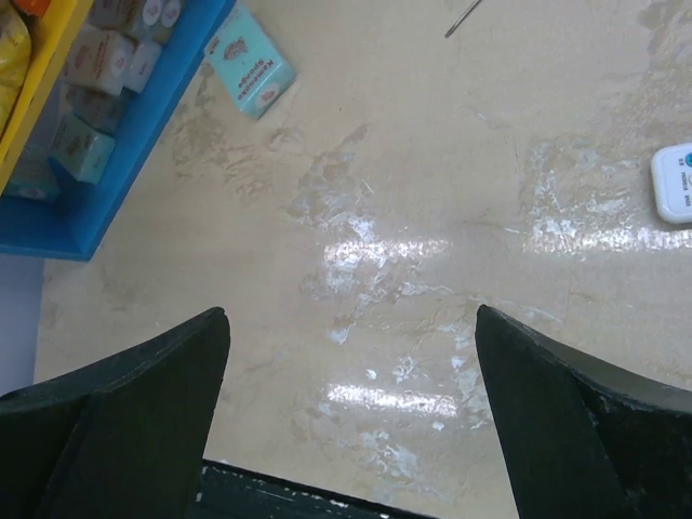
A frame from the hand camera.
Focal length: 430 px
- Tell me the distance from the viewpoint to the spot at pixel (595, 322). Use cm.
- 29.4 cm
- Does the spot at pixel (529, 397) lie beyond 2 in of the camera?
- Yes
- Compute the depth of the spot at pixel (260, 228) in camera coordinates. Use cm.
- 45.2 cm
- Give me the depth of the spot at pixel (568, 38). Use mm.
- 320 mm
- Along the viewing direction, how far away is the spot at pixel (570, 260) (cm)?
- 30.5 cm
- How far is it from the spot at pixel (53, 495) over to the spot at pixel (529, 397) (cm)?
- 9.7 cm
